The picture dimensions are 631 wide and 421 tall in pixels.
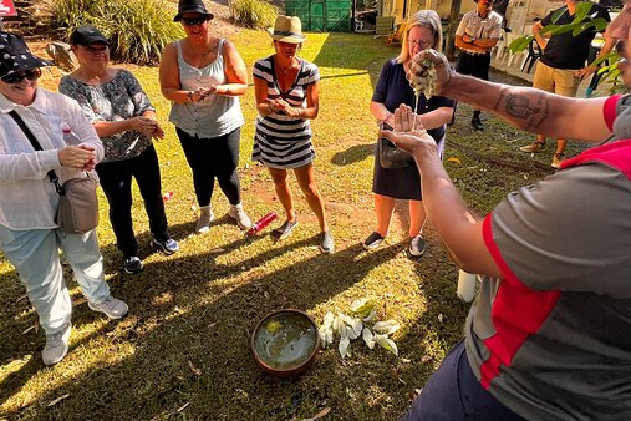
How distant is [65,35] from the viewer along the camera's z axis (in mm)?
10341

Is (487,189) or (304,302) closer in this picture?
(304,302)

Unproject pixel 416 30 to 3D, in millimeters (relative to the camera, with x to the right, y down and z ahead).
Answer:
(797, -1423, 2862)

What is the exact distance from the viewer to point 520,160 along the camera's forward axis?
5851 millimetres

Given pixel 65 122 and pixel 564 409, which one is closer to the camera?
pixel 564 409

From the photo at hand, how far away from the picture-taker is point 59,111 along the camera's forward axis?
2.52 meters

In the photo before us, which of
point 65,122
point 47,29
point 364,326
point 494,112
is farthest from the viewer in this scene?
point 47,29

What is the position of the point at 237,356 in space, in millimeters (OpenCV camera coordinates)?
(-594, 1103, 2944)

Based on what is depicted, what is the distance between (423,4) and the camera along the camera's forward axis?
19.0 m

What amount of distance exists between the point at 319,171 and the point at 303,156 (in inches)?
78.8

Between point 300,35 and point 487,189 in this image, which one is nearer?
point 300,35

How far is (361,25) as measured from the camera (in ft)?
80.7

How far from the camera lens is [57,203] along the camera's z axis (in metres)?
2.57

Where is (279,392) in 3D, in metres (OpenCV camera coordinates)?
(-0.25, 1.26, 2.70)

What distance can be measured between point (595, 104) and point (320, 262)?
2.78m

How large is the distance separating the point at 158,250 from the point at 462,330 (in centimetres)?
304

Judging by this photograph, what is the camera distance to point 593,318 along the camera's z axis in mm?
967

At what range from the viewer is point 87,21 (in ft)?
32.5

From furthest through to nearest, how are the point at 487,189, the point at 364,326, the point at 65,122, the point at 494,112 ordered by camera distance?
1. the point at 487,189
2. the point at 364,326
3. the point at 65,122
4. the point at 494,112

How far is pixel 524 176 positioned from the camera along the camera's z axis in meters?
5.35

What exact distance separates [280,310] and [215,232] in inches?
66.0

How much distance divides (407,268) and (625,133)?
3.01 metres

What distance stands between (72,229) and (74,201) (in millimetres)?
197
